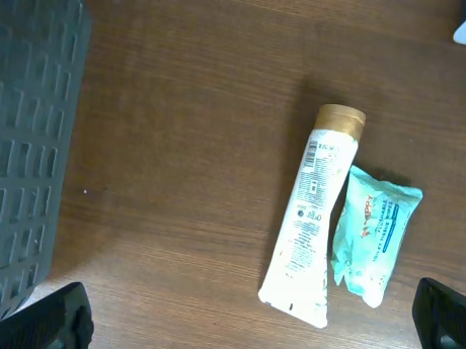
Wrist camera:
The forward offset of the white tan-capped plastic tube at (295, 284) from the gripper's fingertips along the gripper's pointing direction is 176 mm.
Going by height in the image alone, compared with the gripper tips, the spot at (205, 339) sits lower.
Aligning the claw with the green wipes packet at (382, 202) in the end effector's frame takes 125 mm right and 86 mm down.
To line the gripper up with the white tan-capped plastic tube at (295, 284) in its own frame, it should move 41 mm right and 160 mm down.
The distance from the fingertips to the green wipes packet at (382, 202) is 258 mm.
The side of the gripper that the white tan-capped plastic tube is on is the right.
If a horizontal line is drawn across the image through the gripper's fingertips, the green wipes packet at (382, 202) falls above it.
